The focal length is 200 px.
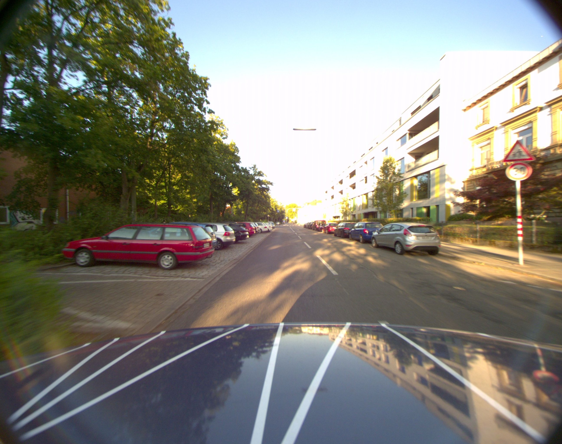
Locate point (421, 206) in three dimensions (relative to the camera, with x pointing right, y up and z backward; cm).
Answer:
(1578, 197, -2240)

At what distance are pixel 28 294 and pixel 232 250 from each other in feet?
29.7

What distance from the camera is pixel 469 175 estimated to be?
18305 millimetres

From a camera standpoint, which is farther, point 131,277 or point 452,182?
point 452,182

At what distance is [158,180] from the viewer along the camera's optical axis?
1521cm

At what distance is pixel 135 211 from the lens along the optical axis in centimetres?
1225

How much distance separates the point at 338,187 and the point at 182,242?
55.3m

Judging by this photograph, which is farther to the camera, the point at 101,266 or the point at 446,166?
the point at 446,166

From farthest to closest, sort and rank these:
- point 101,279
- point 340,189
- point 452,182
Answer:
point 340,189, point 452,182, point 101,279

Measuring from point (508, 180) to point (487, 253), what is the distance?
5081mm

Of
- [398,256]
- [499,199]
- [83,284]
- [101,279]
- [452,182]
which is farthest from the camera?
[452,182]

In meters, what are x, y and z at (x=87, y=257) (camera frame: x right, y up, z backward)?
(-6.07, -1.04, -6.17)

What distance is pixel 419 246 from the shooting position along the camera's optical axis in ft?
27.2

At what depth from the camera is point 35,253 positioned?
6.28 meters

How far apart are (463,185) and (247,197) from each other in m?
23.1

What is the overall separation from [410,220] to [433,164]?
6.39m

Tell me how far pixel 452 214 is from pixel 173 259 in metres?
23.6

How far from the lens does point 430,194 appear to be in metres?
21.4

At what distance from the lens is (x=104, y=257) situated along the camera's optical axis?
6.08 meters

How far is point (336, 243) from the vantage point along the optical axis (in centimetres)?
1437

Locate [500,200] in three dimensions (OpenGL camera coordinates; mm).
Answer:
(11668, 1279, -10520)

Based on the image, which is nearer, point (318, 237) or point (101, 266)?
point (101, 266)

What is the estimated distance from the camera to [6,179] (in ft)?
18.0
